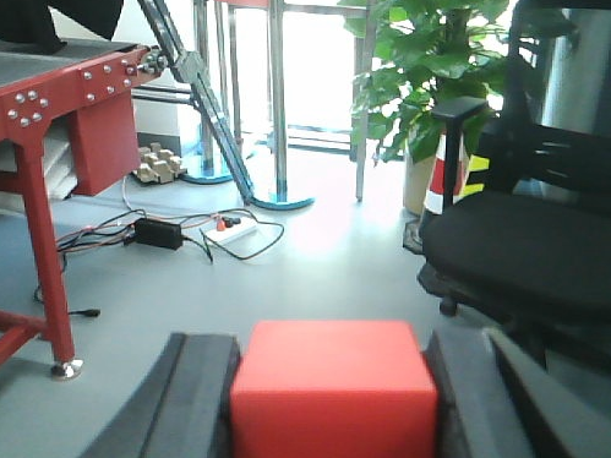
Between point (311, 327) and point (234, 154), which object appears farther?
point (234, 154)

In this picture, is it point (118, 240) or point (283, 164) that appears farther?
point (283, 164)

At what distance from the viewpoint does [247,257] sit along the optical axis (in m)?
2.183

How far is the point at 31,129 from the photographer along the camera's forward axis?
4.365 feet

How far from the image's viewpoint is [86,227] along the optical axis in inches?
94.28

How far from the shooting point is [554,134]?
1.557 metres

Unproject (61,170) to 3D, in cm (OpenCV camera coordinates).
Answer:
(-59.9, -14.4, 153.6)

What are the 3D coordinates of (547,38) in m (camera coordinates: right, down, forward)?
(0.604, -0.476, 1.515)

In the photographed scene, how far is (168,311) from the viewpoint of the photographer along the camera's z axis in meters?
1.887

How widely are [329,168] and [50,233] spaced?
66.97 inches

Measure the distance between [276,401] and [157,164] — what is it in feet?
9.096

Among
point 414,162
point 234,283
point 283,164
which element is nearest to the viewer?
point 234,283

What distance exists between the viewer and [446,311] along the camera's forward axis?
6.160ft

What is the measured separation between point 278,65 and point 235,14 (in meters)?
0.300

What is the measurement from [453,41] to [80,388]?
5.191ft

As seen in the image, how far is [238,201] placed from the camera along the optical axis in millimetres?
2620

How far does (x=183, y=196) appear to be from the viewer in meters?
2.660

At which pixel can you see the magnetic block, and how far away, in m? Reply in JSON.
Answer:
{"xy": [333, 424], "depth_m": 0.092}
